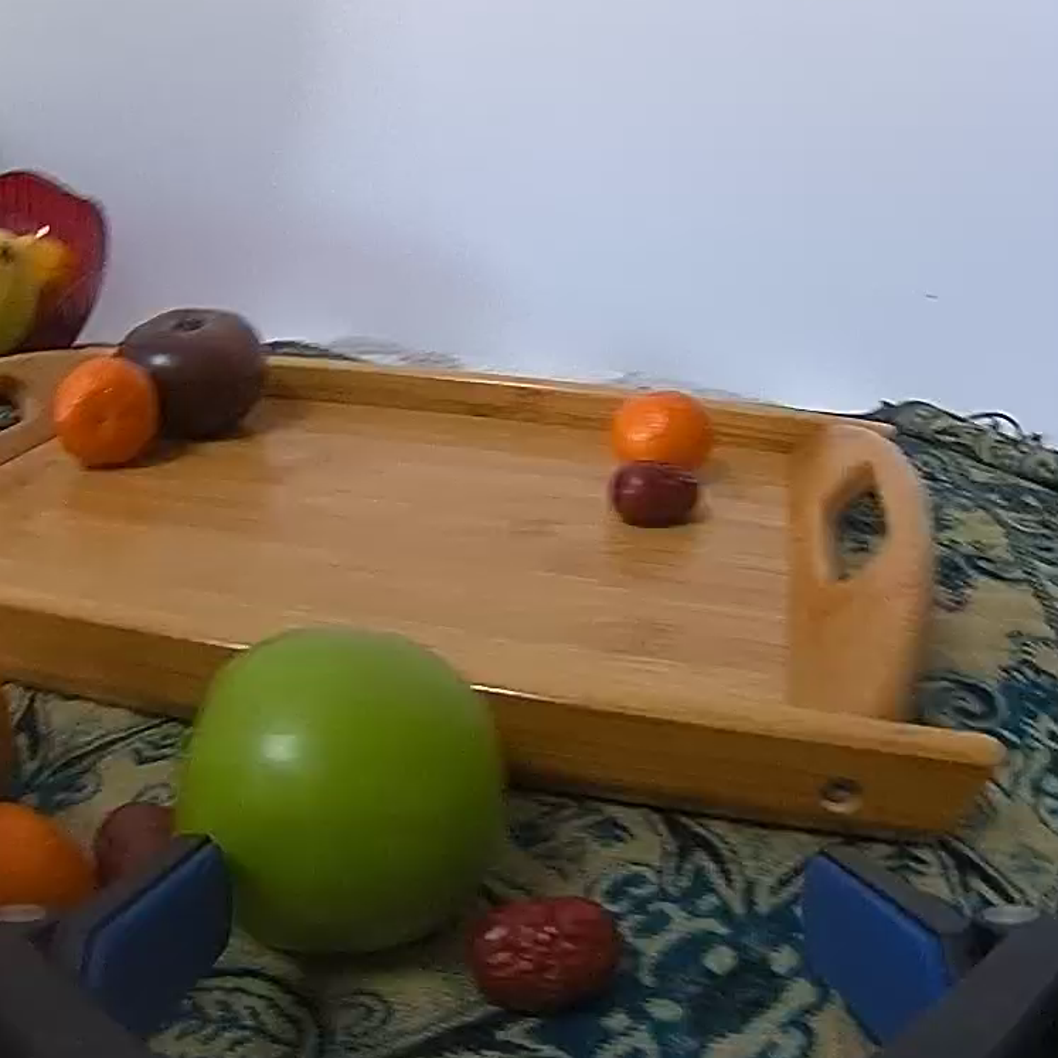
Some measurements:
### Which half of the photo should I crop off to remove the green fruit @ (x=339, y=772), left or right?
left

### Suppose the arm on whichever side of the frame is closer handles the green fruit @ (x=339, y=772). Is that the left-side arm?
yes

